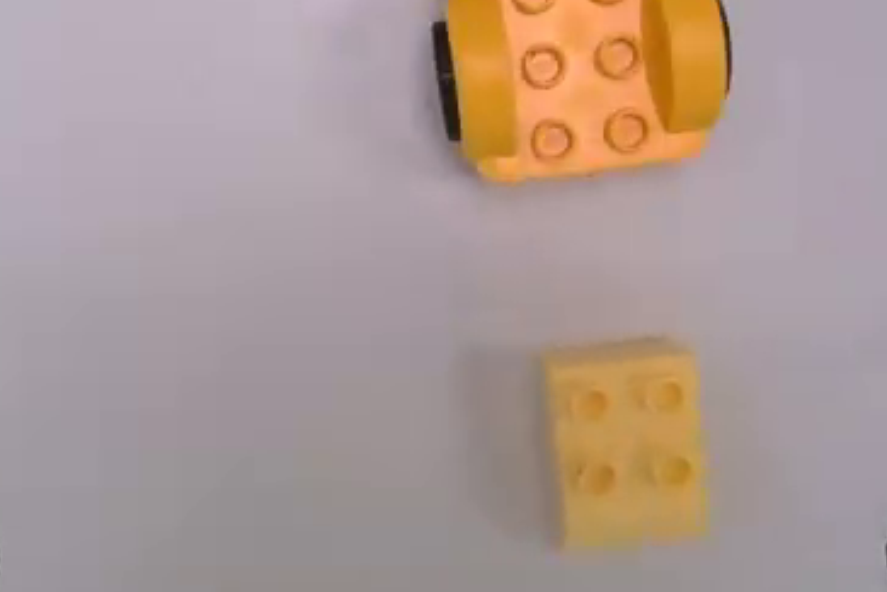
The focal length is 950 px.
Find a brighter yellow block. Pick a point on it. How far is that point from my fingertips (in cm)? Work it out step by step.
Where the fingertips would meet: pixel (435, 530), depth ~ 9.5 cm
Brighter yellow block: pixel (621, 396), depth ~ 20.4 cm
Ahead = object depth - fingertip depth = 20.4 - 9.5 = 10.9 cm
Right of the fingertips ~ 4.1 cm
Down from the fingertips ~ 1.1 cm
Distance = sqrt(ahead**2 + right**2 + down**2) = sqrt(10.9**2 + 4.1**2 + 1.1**2) = 11.7 cm
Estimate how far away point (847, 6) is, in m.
0.22
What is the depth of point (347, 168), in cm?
22.1
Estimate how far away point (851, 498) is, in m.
0.23
